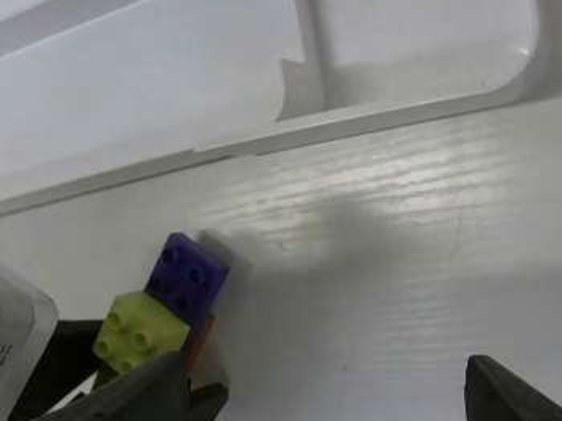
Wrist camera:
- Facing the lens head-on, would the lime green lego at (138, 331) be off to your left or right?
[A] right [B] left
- A
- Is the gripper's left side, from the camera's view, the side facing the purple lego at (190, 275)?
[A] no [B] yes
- B
